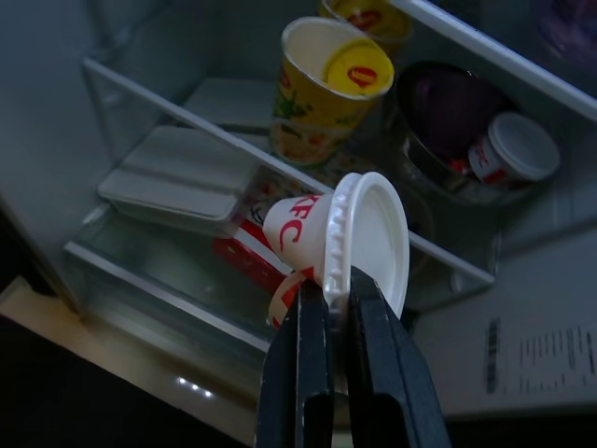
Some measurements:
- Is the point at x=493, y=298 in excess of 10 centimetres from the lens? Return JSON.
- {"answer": true}
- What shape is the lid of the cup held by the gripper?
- The lid is round.
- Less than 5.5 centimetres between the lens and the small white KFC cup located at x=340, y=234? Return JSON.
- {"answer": false}
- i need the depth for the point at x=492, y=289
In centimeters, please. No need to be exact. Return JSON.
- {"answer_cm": 31}
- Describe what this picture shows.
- A dark gripper holds a white and red KFC cup in front of the shelves of a dimly lit fridge, which hold yellow cups, a metal pot and a few containers.
